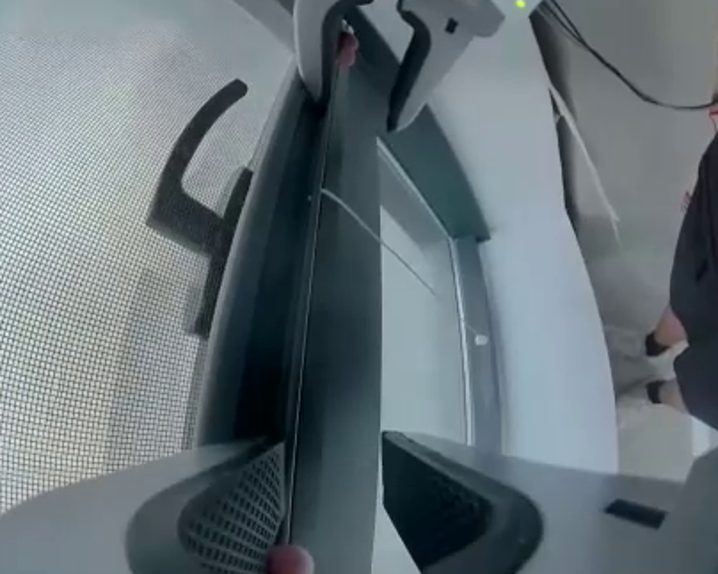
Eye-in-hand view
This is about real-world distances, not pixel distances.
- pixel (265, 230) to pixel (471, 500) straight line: 143 mm
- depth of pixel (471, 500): 61 mm
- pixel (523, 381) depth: 614 mm
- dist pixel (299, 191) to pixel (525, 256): 816 mm
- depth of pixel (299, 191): 159 mm
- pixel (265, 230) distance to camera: 135 mm
